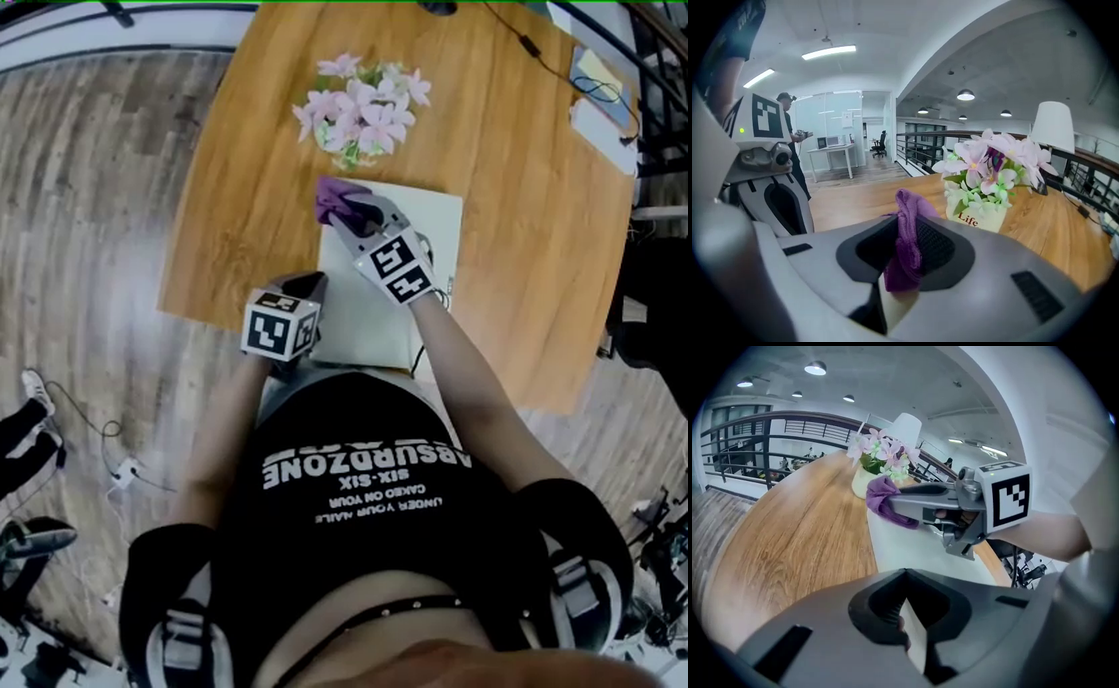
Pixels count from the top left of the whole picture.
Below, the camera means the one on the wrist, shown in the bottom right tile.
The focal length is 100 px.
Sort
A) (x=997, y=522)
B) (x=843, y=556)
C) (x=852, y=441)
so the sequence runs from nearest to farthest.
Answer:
(x=997, y=522) < (x=843, y=556) < (x=852, y=441)

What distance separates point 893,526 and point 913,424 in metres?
0.639

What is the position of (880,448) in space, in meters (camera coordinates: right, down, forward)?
(-0.052, -0.147, 0.184)

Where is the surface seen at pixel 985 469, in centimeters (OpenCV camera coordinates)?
(9.4, -5.7, 9.3)

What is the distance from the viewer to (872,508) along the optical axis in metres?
0.151

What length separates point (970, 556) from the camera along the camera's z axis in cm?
16.7

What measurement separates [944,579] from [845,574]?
0.135m

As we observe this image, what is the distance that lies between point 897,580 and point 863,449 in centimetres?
25.5

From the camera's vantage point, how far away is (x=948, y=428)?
3.949 meters

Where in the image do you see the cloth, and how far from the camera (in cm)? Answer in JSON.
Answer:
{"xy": [884, 499], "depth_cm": 15.2}

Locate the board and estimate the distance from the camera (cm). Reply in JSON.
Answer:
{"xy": [905, 547], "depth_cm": 14.5}

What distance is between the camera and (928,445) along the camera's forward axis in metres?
4.559

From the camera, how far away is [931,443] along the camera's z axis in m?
4.485

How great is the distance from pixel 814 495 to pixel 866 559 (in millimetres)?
203

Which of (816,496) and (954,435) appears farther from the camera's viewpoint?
(954,435)

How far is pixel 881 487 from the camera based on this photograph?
15.4 cm

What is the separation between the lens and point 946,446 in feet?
15.188

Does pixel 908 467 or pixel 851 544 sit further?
pixel 908 467

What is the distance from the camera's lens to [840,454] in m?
0.489
